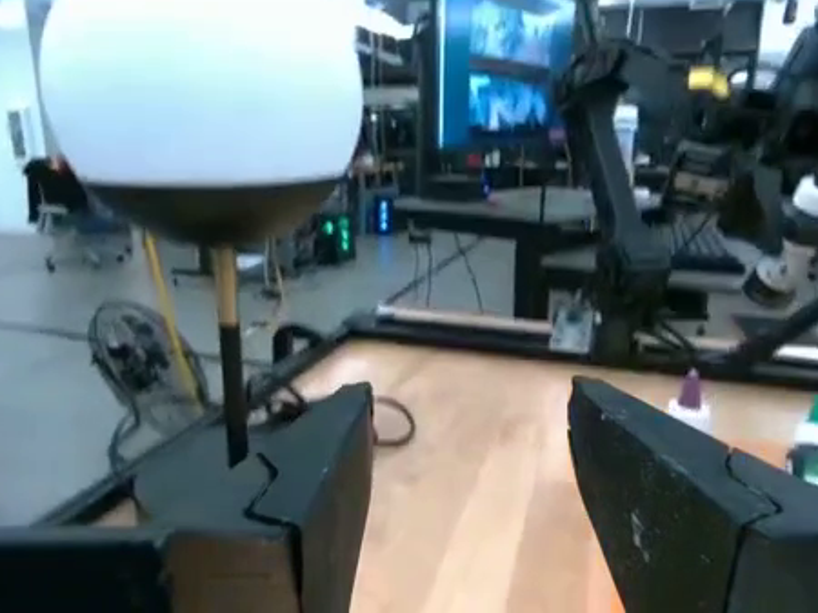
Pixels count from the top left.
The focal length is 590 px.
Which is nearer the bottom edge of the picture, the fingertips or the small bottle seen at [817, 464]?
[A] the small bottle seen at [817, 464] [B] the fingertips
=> [A]
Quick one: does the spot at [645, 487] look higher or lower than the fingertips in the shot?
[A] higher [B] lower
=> [B]
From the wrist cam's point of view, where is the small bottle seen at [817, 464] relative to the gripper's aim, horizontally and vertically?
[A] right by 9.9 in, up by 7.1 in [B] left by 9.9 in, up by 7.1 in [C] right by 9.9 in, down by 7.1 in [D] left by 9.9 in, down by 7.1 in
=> [C]
